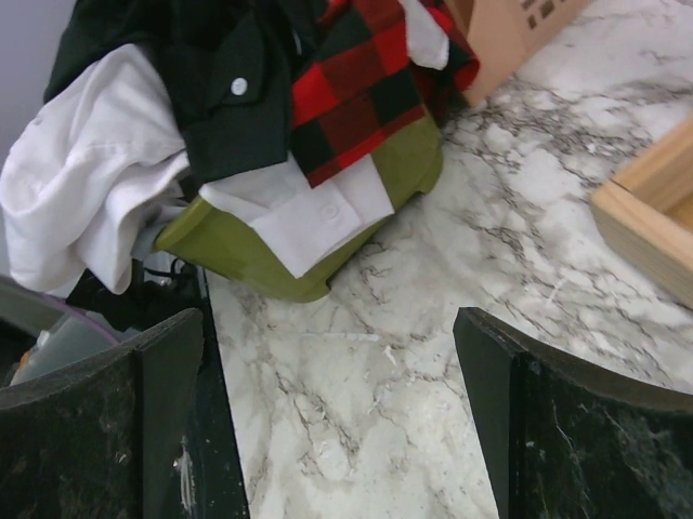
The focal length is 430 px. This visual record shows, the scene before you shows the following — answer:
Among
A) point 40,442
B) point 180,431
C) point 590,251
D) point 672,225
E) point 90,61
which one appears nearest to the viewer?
point 40,442

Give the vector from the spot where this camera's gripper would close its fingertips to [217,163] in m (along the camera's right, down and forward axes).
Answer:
(-0.077, -0.081, 0.122)

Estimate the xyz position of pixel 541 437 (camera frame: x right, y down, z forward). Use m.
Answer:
(0.039, 0.036, 0.086)

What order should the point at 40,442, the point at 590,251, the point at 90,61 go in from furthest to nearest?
the point at 90,61 → the point at 590,251 → the point at 40,442

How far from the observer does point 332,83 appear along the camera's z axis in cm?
27.1

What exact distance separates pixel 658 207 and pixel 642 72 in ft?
0.465

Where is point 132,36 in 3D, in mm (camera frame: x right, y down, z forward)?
(-168, -175, 327)

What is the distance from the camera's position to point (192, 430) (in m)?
0.449

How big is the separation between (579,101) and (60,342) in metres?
0.932

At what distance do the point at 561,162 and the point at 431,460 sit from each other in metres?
0.244

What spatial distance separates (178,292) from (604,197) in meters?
0.492

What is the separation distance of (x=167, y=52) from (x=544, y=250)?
1.058 feet

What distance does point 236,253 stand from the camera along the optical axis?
34.3 centimetres

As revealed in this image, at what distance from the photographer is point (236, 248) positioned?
0.338 metres

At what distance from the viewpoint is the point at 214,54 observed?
12.74 inches

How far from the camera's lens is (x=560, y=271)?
292 mm

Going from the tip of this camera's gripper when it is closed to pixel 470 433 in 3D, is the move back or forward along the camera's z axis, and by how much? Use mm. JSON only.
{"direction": "forward", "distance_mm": 128}

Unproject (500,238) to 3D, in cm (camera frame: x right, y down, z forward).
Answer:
(11.9, -1.8, 33.4)

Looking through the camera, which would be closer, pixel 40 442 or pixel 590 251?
pixel 40 442

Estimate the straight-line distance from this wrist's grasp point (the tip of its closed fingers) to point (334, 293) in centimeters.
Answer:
26.9

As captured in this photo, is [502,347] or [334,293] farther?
[334,293]

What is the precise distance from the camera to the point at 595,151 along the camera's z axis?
320 mm

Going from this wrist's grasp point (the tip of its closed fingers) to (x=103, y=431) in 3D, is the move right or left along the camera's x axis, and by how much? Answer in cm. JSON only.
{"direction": "left", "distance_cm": 4.3}

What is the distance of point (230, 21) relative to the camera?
0.320 meters

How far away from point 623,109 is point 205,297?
0.493 meters

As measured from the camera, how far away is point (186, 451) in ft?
1.435

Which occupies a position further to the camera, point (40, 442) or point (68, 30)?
point (68, 30)
